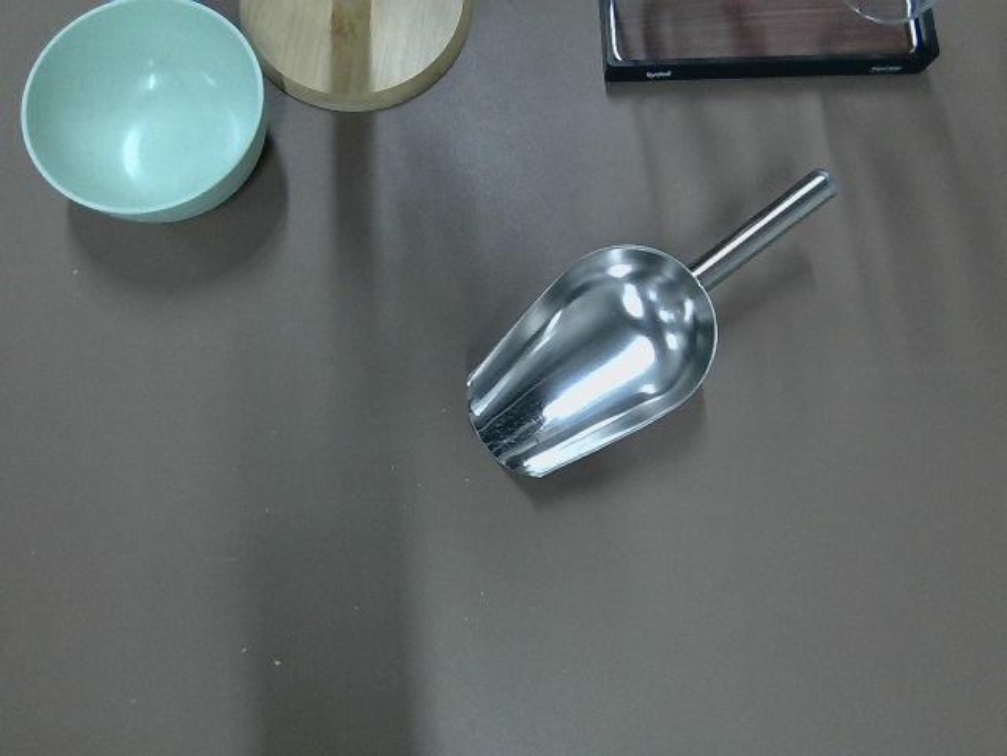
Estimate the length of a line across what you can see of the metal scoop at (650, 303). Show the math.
Actual size ≈ 8.8 cm
Opposite edges: (597, 250), (711, 364)
Size in the image = sqrt((711 - 597)^2 + (364 - 250)^2) = 161 px
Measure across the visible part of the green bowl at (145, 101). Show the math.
Actual size ≈ 13.0 cm
Opposite edges: (22, 111), (263, 111)
Size in the image = 263 - 22 = 241 px
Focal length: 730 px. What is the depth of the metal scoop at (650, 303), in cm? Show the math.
Depth = focal length * actual size / size in the image = 730 * 8.8 / 161 = 39.9 cm
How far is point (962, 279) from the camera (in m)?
0.449
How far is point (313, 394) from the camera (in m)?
0.430
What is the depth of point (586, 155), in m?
0.463
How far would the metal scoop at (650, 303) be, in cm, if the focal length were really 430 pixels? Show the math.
Depth = focal length * actual size / size in the image = 430 * 8.8 / 161 = 23.5 cm
